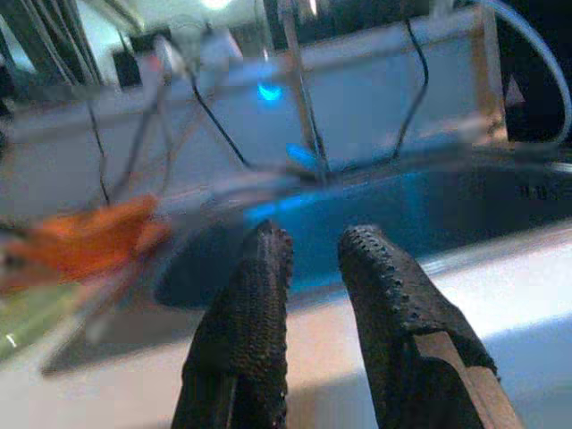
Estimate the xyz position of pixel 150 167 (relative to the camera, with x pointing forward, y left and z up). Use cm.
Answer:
(63.0, 24.0, 8.7)

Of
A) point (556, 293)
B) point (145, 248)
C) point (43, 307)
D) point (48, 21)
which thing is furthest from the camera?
point (48, 21)

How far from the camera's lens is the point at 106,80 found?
0.65 meters

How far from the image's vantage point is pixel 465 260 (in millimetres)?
227

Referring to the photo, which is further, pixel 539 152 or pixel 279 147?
pixel 279 147

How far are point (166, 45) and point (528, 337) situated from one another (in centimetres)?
65.3

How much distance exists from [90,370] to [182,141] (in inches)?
18.49

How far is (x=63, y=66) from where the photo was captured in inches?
23.64

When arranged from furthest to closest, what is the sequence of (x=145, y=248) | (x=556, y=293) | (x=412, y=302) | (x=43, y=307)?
(x=145, y=248) → (x=43, y=307) → (x=556, y=293) → (x=412, y=302)

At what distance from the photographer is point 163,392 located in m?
0.18

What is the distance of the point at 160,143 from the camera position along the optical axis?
2.029 ft

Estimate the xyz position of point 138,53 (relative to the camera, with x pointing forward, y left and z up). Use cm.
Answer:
(64.6, 26.9, 29.7)

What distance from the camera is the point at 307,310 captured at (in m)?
0.22

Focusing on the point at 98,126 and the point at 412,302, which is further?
the point at 98,126

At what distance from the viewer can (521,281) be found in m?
0.19

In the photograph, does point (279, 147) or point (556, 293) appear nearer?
point (556, 293)

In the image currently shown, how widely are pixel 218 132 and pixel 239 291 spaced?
0.58m

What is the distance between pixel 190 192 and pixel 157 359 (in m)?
0.49

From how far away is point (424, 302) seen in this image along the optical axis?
64 mm

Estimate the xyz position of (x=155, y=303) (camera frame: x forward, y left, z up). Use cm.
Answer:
(29.5, 10.8, -7.1)

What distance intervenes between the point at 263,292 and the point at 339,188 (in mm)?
528

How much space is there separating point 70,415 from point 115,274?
0.765 ft

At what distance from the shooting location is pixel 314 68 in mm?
604
